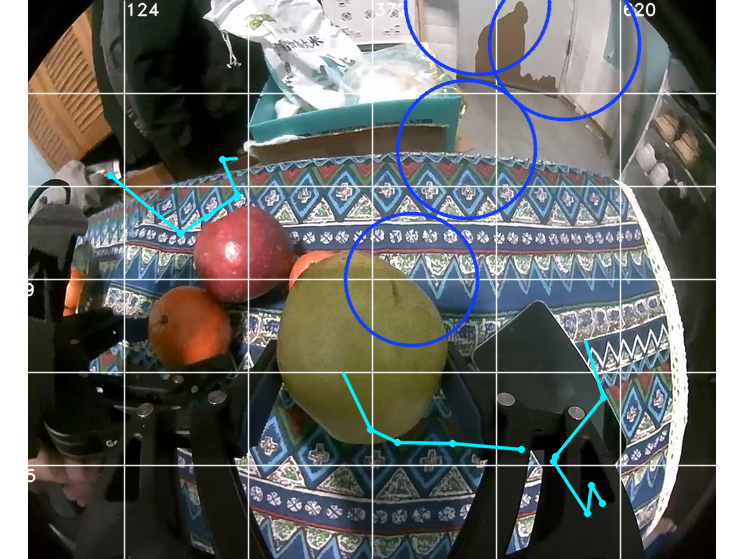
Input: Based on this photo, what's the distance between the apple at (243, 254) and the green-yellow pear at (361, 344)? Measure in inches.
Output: 4.1 inches.
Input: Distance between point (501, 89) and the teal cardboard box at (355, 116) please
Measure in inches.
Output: 51.4 inches.
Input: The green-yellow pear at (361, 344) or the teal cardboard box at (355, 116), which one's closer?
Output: The green-yellow pear.
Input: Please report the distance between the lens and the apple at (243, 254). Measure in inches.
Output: 5.9 inches.
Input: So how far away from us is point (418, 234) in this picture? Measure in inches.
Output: 8.1 inches.
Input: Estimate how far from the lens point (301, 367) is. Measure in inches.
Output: 3.5 inches.
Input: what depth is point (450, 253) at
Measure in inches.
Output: 7.8 inches.
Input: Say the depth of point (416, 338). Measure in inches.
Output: 3.5 inches.
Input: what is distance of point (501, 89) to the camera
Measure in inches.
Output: 40.6 inches.
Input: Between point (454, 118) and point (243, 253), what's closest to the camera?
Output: Point (243, 253).
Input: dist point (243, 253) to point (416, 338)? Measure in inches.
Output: 4.5 inches.
